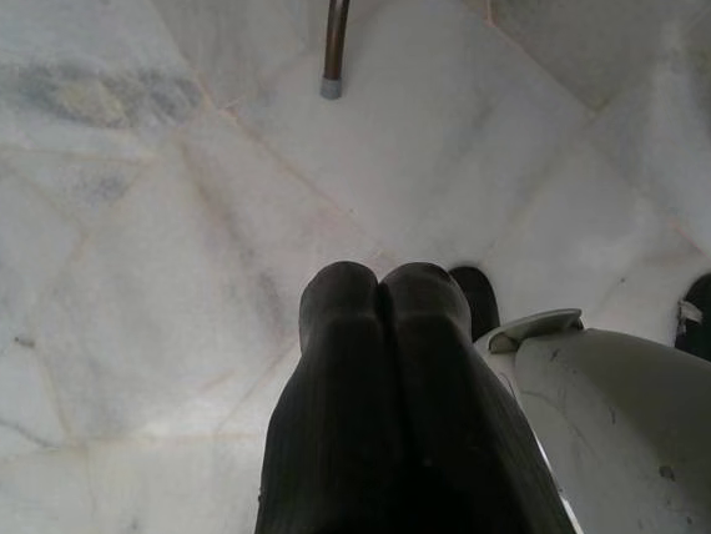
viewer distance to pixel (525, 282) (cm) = 61.2
